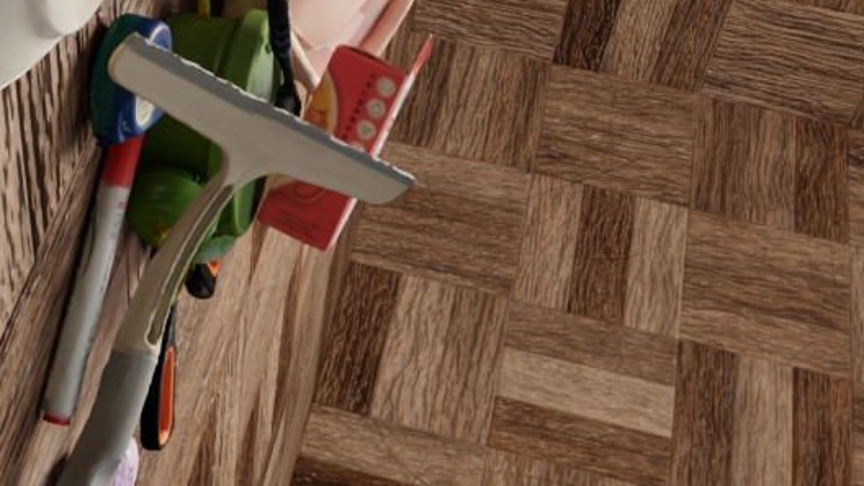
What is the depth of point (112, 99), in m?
0.64
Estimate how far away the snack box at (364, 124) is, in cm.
82.9
